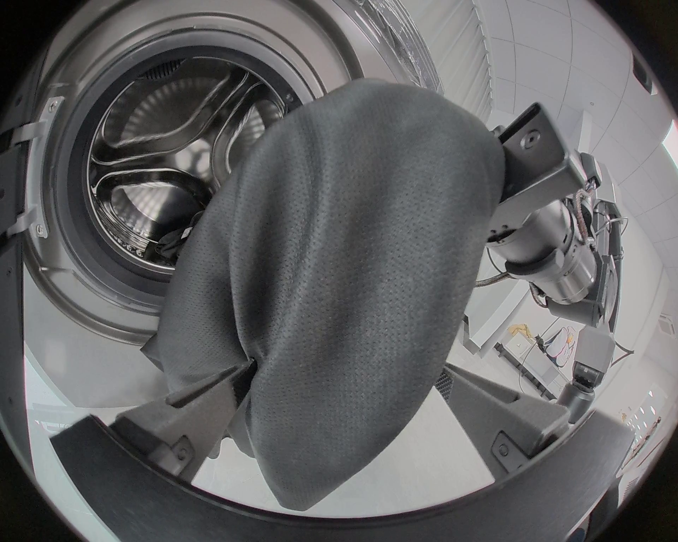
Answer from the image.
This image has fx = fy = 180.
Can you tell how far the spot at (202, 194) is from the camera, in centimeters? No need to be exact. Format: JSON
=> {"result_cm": 36}
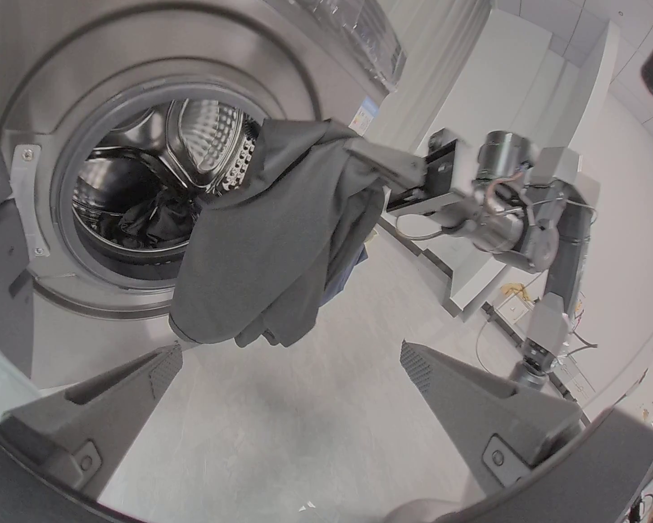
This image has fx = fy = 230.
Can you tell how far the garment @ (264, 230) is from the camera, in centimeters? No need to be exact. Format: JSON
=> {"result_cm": 18}
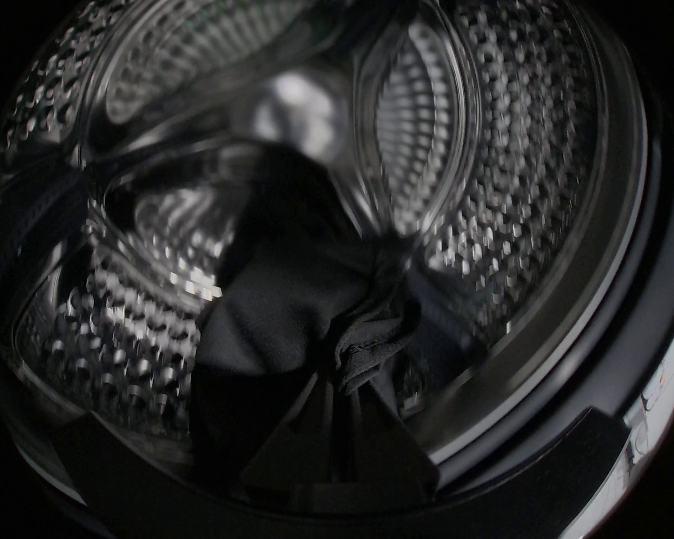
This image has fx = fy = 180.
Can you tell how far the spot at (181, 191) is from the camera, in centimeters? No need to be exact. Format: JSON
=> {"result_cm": 14}
